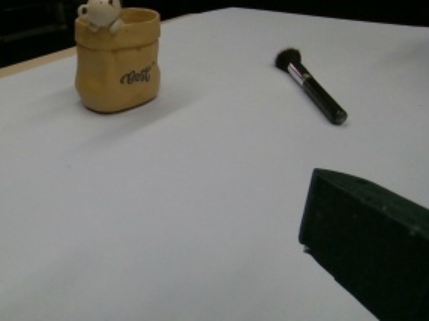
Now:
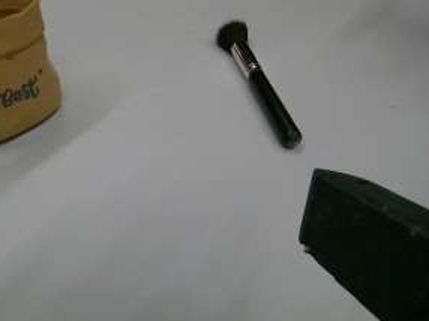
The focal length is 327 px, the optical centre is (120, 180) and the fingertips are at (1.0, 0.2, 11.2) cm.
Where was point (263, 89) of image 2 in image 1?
[315, 87]
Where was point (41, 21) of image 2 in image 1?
[159, 30]
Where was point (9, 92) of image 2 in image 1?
[133, 73]
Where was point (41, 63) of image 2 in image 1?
[154, 58]
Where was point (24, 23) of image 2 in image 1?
[151, 27]
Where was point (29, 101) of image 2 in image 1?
[142, 83]
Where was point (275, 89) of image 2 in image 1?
[324, 88]
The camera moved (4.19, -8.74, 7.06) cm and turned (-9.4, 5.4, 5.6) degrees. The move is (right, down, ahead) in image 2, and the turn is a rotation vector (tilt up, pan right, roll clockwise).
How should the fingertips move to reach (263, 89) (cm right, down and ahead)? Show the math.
Match in image 1: (315, 87)
Lens distortion: small
Without the rotation = (315, 87) rotated by (9.4, -5.4, -5.6) degrees = (274, 14)
Parallax in y = 14 - 89 = -75 px
Pixels from centre = 14 - 180 = -166 px
Depth = (focal length * move down - pixels from centre * move ahead) / parallax = (327 * (-8.74) - (-166) * 7.06) / (-75) = (-2857.98 - (-1171.96)) / (-75) = -1686.02 / (-75) = 22.5 cm
Right of the camera = (x - centre x) * depth / focal length = (263 - 120) * 22.5 / 327 = 9.8 cm
Down from the camera = (y - centre y) * depth / focal length = (89 - 180) * 22.5 / 327 = -6.3 cm
Offset = (right, down, depth) - fingertips = (9.8, -6.3, 22.5) - (1.0, 0.2, 11.2) = (8.8, -6.5, 11.3) cm
Would closing now pinch that exact spot? no
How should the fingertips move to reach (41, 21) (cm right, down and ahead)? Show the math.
Match in image 1: (159, 30)
Lens distortion: small
Without the rotation = (159, 30) rotated by (9.4, -5.4, -5.6) degrees = (111, -42)
Parallax in x = 111 - 41 = 70 px
Pixels from centre = 111 - 120 = -9 px
Depth = (focal length * move right - pixels from centre * move ahead) / parallax = (327 * 4.19 - (-9) * 7.06) / 70 = (1370.13 - (-63.54)) / 70 = 1433.67 / 70 = 20.5 cm
Right of the camera = (x - centre x) * depth / focal length = (41 - 120) * 20.5 / 327 = -5.0 cm
Down from the camera = (y - centre y) * depth / focal length = (21 - 180) * 20.5 / 327 = -10.0 cm
Offset = (right, down, depth) - fingertips = (-5.0, -10.0, 20.5) - (1.0, 0.2, 11.2) = (-6.0, -10.2, 9.3) cm
Would closing now pinch that exact spot? no
